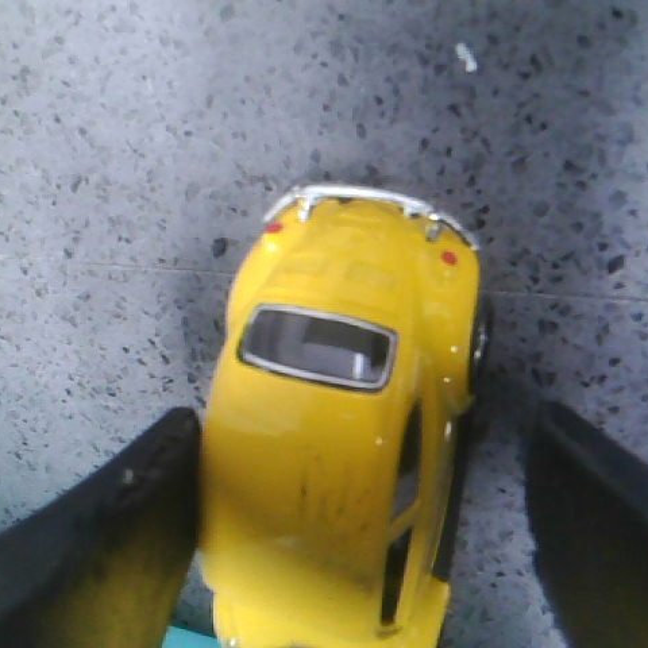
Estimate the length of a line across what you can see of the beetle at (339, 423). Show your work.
True size ≈ 4.4 cm
Edge pixels: (207, 404), (457, 440)
Size in pixels = √((457 - 207)² + (440 - 404)²) = 253 px
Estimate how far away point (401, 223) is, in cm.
11.4
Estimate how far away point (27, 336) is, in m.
0.166
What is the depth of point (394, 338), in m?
0.100
